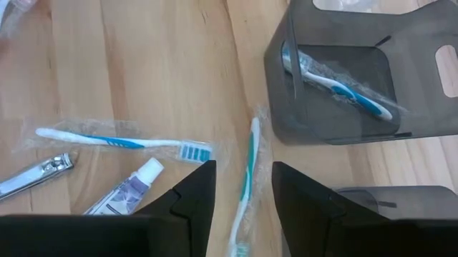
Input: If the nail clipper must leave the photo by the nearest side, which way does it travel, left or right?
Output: left
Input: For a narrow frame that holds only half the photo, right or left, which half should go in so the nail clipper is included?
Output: left
